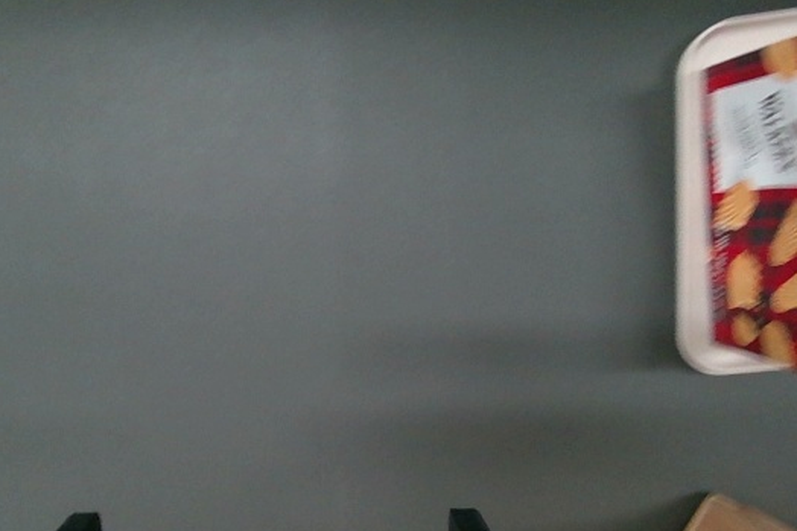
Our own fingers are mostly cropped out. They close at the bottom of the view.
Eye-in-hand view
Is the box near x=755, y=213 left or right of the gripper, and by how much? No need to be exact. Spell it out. right by three hundred thirty-six millimetres
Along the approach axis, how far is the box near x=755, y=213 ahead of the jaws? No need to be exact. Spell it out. two hundred eighty-two millimetres
